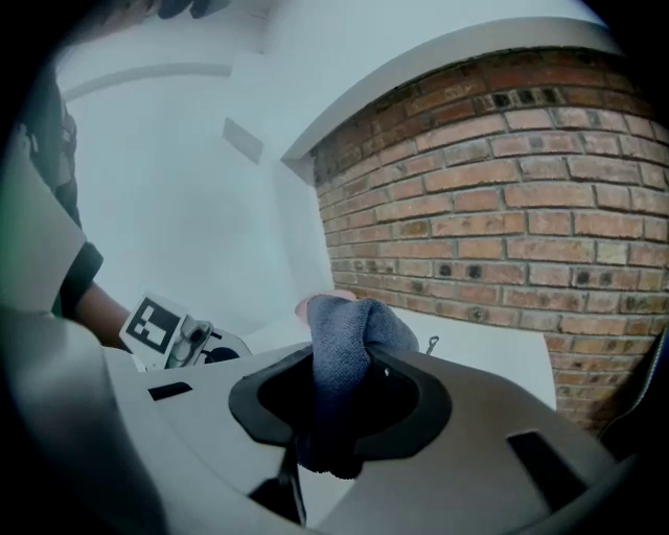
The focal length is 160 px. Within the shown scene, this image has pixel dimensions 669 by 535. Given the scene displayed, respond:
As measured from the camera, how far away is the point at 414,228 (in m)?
0.437

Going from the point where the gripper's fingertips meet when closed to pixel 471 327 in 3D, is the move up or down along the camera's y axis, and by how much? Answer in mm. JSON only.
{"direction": "down", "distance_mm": 120}

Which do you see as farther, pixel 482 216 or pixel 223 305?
pixel 223 305

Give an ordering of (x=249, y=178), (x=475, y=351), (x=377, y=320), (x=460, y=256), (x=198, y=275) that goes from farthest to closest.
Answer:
(x=249, y=178), (x=198, y=275), (x=460, y=256), (x=475, y=351), (x=377, y=320)

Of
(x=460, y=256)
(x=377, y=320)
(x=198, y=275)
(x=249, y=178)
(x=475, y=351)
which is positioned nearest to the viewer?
(x=377, y=320)

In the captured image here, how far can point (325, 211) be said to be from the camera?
0.693 metres

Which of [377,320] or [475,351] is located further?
[475,351]

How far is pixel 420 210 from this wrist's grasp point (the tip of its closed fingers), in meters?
0.441

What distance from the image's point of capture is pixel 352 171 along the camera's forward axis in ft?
1.723

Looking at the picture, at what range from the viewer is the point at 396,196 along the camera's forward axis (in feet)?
1.467

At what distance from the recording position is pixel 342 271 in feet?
2.386

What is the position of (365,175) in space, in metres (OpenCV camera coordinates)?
(0.090, -0.315, 0.496)

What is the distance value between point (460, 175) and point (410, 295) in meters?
0.391

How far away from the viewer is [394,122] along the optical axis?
1.181 feet

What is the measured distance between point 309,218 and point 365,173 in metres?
0.324

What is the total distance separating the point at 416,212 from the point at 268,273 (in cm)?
59.2

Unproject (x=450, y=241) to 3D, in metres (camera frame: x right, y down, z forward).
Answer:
(0.301, -0.066, 0.375)

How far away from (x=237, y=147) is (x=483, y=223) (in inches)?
37.47

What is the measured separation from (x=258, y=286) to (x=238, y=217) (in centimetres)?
30.0

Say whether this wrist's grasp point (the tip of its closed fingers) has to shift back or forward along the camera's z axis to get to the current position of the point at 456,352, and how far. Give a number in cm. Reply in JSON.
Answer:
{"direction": "forward", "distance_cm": 19.2}

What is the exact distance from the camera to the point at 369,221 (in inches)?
21.42

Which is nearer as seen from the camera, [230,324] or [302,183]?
[230,324]

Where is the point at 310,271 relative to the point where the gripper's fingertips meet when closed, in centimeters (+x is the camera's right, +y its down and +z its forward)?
(-12.6, -2.9, 62.5)

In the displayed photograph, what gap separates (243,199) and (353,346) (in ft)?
2.403

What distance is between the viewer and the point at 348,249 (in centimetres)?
65.7

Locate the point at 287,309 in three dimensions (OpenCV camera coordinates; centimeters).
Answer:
(-23.1, 19.7, 67.7)

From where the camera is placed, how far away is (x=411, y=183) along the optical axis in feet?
1.318
